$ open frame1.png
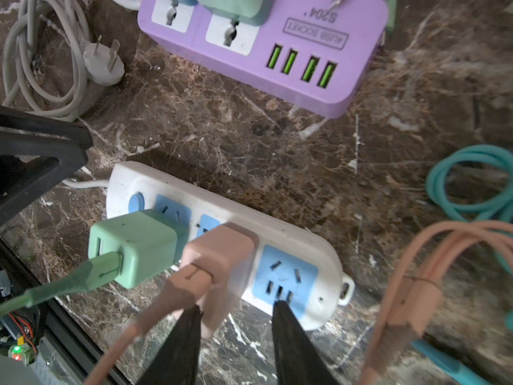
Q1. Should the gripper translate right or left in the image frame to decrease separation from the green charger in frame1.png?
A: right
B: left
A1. B

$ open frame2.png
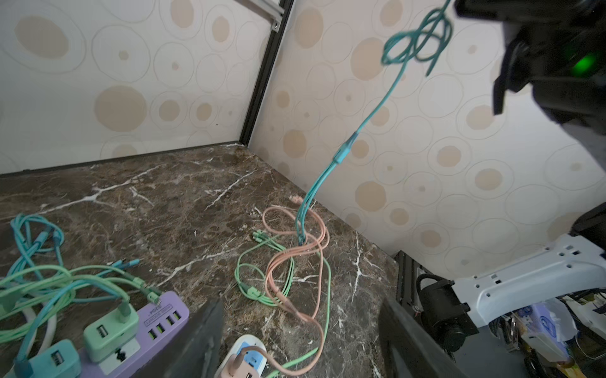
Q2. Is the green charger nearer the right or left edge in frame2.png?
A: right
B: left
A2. B

